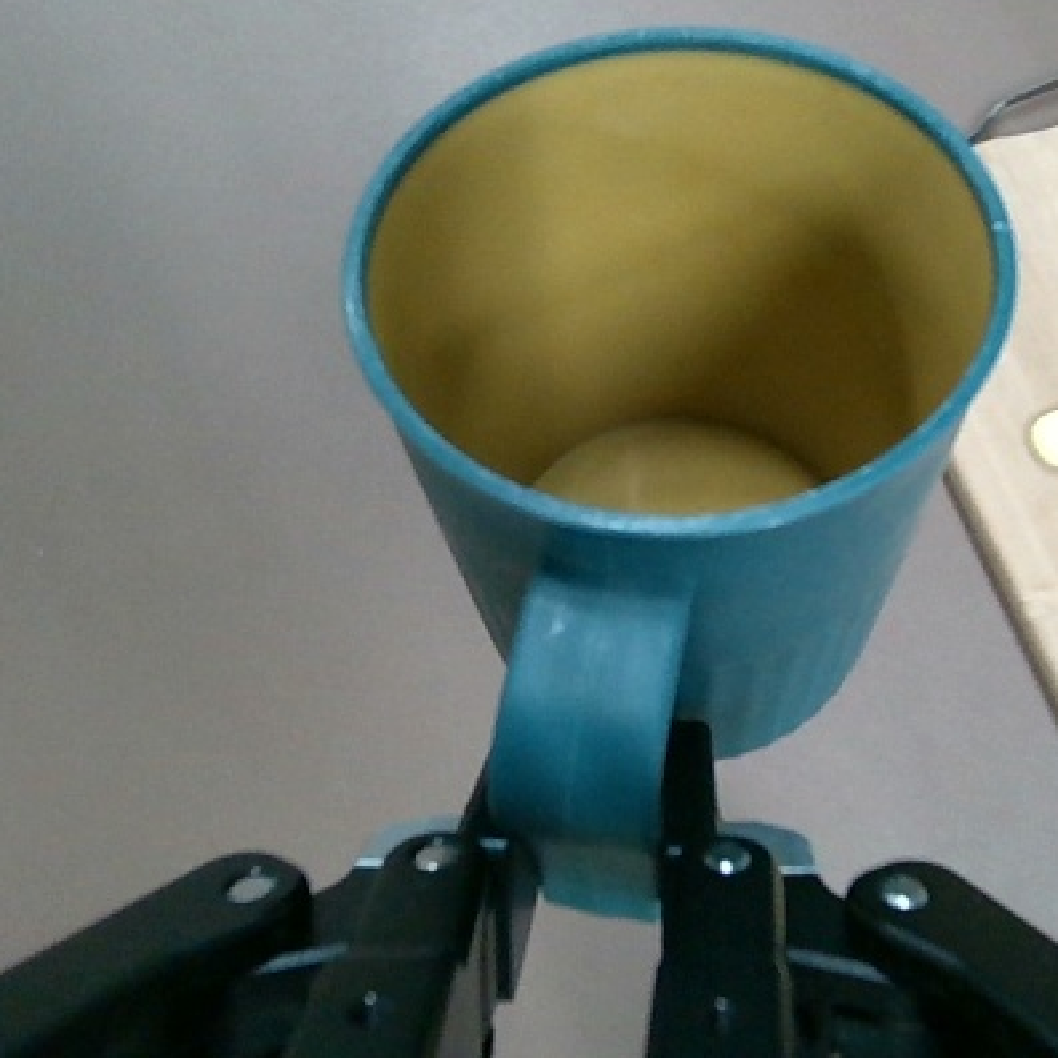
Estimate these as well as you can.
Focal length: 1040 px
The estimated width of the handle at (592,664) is 19 mm.
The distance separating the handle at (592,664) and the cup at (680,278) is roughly 85 mm.
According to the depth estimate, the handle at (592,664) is 112 mm from the camera.
